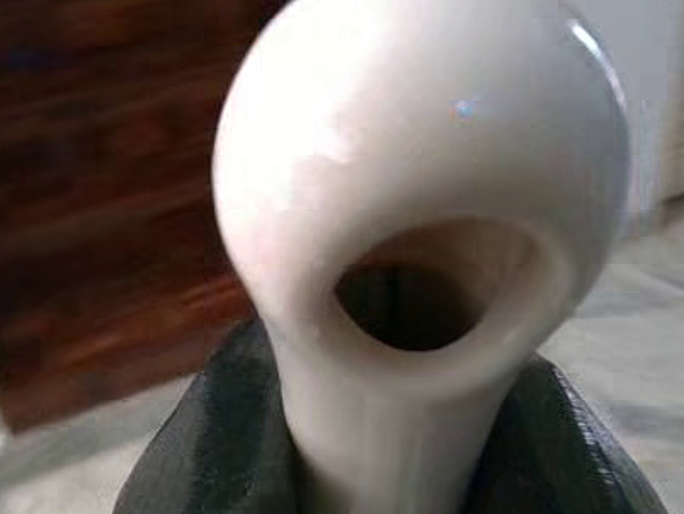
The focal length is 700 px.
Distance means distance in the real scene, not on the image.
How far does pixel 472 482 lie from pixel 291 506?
0.066 ft

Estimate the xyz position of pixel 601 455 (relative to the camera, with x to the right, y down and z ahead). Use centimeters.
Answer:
(2.5, 1.9, 6.5)

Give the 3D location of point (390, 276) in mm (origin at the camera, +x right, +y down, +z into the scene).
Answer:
(4, 2, 61)

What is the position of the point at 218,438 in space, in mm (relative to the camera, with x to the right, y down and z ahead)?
(-12, 17, 64)

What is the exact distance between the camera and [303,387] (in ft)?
0.200

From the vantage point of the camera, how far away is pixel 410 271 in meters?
0.061

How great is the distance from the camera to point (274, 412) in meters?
0.068

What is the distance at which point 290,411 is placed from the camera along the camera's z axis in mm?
65

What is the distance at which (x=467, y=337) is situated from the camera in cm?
6.1

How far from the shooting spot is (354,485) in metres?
0.066

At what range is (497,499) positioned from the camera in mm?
66

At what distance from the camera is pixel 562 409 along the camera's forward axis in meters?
0.070

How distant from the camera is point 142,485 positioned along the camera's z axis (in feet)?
0.209
